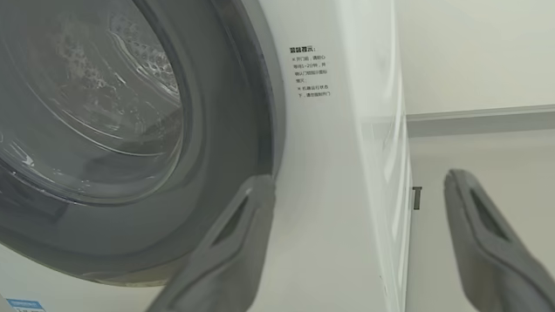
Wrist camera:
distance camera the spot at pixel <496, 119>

41.2 inches from the camera.

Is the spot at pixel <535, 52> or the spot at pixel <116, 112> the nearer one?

Should be the spot at pixel <116, 112>.

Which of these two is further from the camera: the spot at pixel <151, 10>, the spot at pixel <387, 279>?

Probably the spot at pixel <387, 279>.

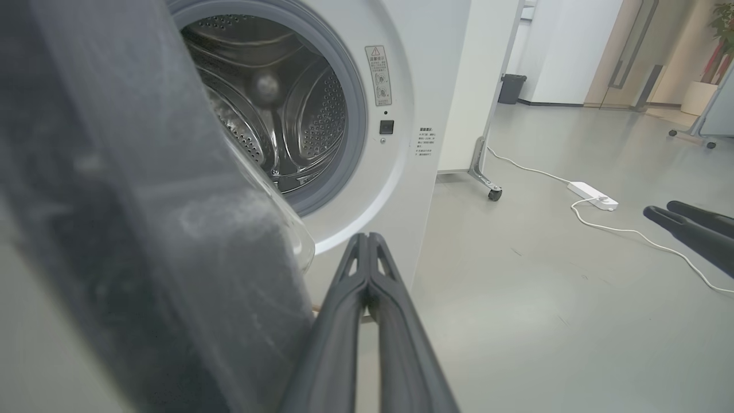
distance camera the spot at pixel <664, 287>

31.3 inches from the camera.

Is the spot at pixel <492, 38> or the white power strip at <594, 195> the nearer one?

Should be the spot at pixel <492, 38>.

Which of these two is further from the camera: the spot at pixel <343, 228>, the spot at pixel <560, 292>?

Probably the spot at pixel <560, 292>.

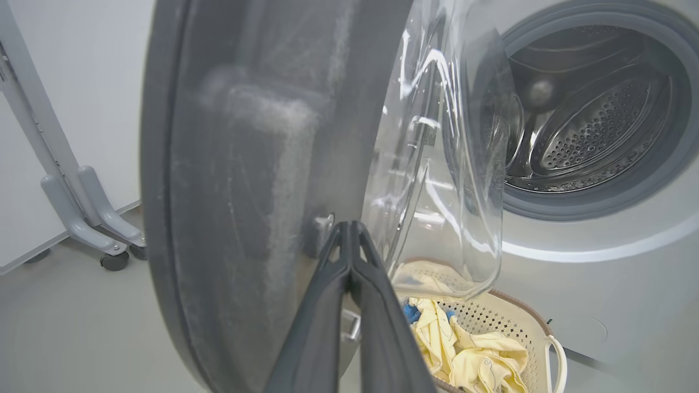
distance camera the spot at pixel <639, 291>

16.7 inches from the camera.

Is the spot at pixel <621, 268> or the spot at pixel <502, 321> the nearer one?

Should be the spot at pixel <621, 268>.

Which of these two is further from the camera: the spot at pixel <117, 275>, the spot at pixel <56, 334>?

Probably the spot at pixel <117, 275>.

